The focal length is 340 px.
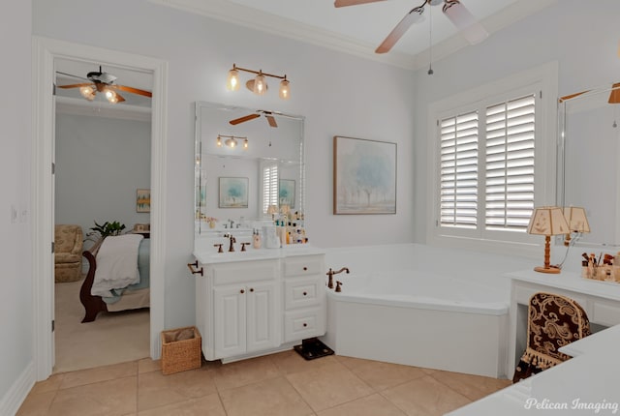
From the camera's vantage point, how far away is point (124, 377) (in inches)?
104

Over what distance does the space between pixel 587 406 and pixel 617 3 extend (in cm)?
322

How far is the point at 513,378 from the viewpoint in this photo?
2.45 meters

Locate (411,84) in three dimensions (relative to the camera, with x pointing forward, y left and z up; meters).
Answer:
(4.36, -1.30, 1.58)

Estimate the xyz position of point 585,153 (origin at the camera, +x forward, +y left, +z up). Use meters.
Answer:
(2.73, -2.21, 0.44)

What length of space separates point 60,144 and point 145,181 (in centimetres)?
147

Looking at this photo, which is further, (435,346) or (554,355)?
(435,346)

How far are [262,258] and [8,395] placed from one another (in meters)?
1.81

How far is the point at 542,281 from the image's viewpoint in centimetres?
245

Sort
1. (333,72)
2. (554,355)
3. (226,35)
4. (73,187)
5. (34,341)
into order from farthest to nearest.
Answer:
(73,187), (333,72), (226,35), (34,341), (554,355)

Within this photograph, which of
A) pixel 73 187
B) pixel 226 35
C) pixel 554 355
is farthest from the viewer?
pixel 73 187

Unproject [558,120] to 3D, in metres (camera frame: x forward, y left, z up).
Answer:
(2.90, -2.12, 0.75)

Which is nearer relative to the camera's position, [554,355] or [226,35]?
[554,355]

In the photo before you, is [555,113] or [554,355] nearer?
[554,355]

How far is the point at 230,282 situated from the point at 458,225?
257 cm

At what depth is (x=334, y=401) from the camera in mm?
2350

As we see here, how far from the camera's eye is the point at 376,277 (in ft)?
12.9

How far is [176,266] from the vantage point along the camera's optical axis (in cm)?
305

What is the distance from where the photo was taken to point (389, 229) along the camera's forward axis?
4.24 metres

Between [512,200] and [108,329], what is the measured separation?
14.0ft

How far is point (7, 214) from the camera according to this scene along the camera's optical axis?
213 cm

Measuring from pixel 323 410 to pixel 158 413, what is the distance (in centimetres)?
107

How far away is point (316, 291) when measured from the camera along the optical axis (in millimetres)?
3119
